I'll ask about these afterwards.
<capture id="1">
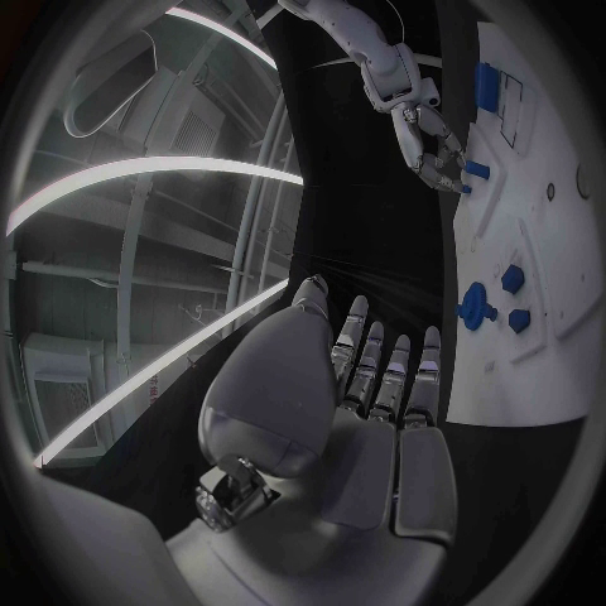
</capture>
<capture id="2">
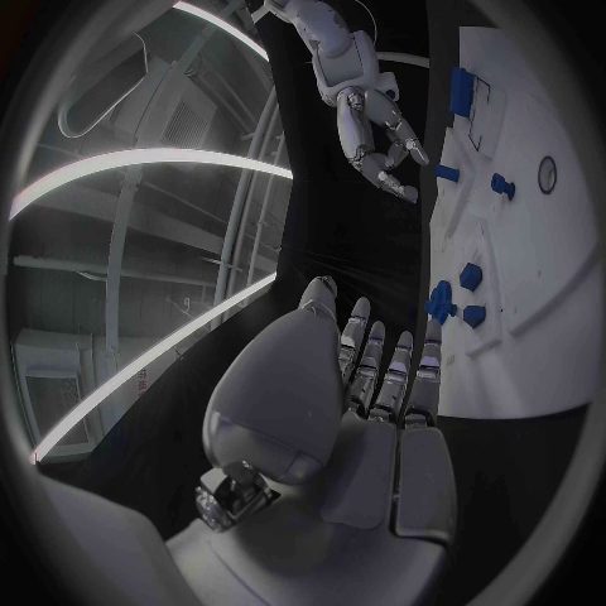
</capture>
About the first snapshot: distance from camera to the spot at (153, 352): 1.89 m
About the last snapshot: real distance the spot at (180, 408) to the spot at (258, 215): 2.53 m
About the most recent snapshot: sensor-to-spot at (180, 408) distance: 0.66 m
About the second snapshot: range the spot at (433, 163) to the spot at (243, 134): 3.17 m
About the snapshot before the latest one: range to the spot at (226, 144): 2.03 m
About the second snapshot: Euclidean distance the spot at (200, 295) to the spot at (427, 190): 2.91 m
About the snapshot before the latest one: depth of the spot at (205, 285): 2.30 m
